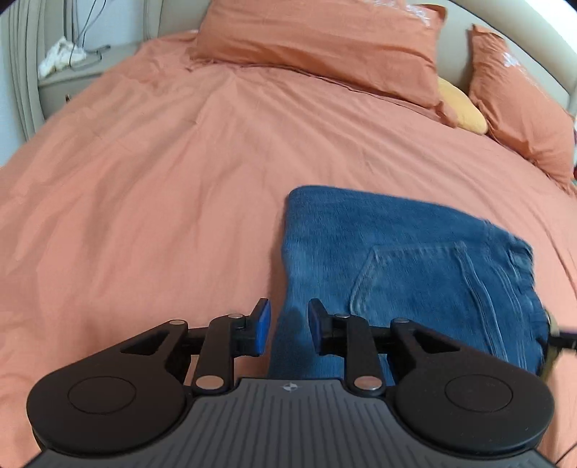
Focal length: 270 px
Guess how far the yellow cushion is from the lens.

Approximately 55.3 centimetres.

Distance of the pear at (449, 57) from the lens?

Not in view.

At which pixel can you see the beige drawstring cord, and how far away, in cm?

Not in this picture.

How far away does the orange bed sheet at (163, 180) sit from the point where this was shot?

Approximately 27.0 centimetres.

